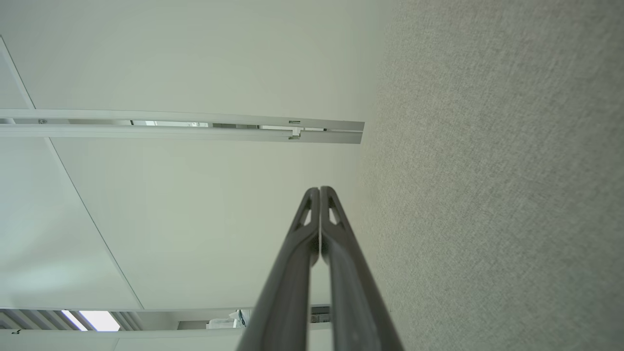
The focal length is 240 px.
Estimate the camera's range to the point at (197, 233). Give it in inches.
39.2 in.
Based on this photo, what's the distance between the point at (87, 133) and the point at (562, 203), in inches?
41.3 in.
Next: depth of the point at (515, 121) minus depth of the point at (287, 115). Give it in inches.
-23.9 in.
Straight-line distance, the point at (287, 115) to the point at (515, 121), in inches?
25.8 in.
